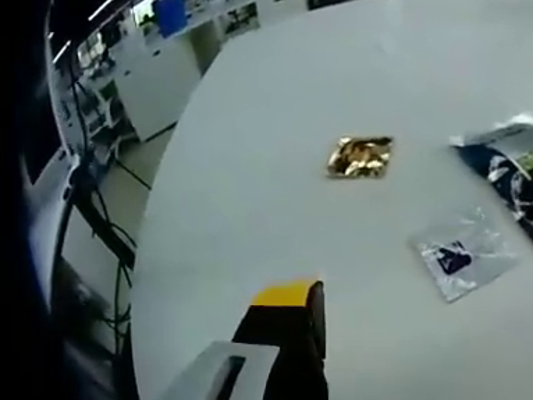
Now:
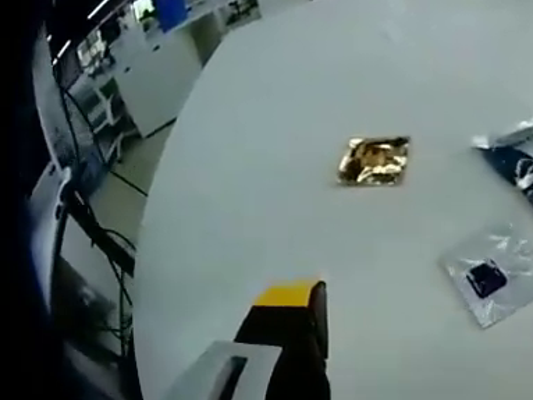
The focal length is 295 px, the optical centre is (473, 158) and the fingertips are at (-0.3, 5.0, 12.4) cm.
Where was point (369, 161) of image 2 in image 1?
[355, 157]
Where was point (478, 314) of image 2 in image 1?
[444, 289]
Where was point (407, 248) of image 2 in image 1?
[384, 232]
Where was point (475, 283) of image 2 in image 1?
[442, 261]
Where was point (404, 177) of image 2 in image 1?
[386, 171]
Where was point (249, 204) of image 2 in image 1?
[246, 197]
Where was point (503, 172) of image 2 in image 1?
[475, 167]
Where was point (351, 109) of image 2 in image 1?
[342, 112]
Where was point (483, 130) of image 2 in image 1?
[460, 130]
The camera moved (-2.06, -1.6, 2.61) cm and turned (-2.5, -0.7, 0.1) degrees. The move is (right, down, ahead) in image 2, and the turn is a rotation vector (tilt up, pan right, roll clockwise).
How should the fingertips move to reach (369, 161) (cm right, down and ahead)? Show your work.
Match in image 1: (355, 157)
Lens distortion: small
Corrected for the turn = (355, 157) rotated by (2.5, 0.7, -0.1) degrees = (359, 144)
Parallax in y = 144 - 161 = -17 px
Pixels from centre = 144 - 158 = -14 px
Depth = (focal length * move down - pixels from centre * move ahead) / parallax = (295 * (-1.6) - (-14) * 2.61) / (-17) = (-472 - (-36.54)) / (-17) = -435.46 / (-17) = 25.6 cm
Right of the camera ≈ -9.5 cm
Down from the camera ≈ 0.3 cm
From the fingertips = (right, down, depth) - fingertips = (-9.5, 0.3, 25.6) - (-0.3, 5.0, 12.4) = (-9.2, -4.7, 13.2) cm
Between the fingers? no
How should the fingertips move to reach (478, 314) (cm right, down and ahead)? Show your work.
Match in image 1: (444, 289)
Lens distortion: too large to triangulate
Depth by eye ≈ 17.2 cm
Right of the camera ≈ 0.3 cm
Down from the camera ≈ 10.1 cm
From the fingertips = (right, down, depth) - fingertips = (0.3, 10.1, 17.2) - (-0.3, 5.0, 12.4) = (0.6, 5.1, 4.8) cm
Between the fingers? no
